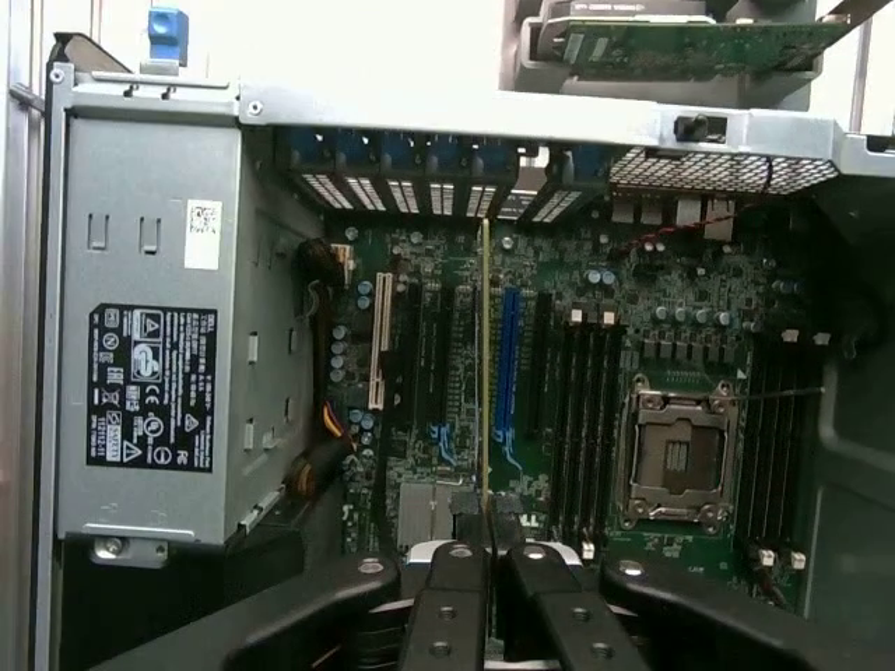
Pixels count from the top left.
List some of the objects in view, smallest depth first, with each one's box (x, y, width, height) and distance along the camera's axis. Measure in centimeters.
- blue plastic part: [147, 7, 42, 60]; 20.7 cm
- blue plastic part: [571, 145, 40, 37]; 23.8 cm
- blue plastic part: [336, 130, 35, 38]; 23.8 cm
- blue plastic part: [382, 133, 35, 38]; 23.9 cm
- blue plastic part: [428, 136, 33, 37]; 24.0 cm
- blue plastic part: [478, 141, 37, 35]; 24.1 cm
- blue plastic part: [287, 129, 44, 40]; 24.1 cm
- blue plastic part: [429, 425, 27, 42]; 34.6 cm
- blue plastic part: [492, 288, 31, 183]; 34.8 cm

